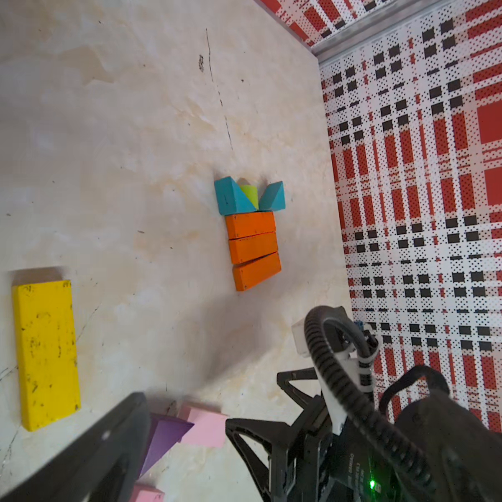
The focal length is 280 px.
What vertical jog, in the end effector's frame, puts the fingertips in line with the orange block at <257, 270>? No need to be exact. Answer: Down: 11 cm.
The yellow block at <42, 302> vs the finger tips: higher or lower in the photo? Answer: Higher.
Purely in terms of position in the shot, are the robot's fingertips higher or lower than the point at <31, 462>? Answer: Higher.
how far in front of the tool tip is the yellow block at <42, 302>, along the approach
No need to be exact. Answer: 9 cm.
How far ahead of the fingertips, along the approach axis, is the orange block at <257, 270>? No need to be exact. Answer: 27 cm.
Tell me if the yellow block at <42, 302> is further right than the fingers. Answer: No.
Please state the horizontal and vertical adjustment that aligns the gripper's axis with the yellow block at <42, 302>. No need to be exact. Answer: Left: 16 cm, down: 3 cm.
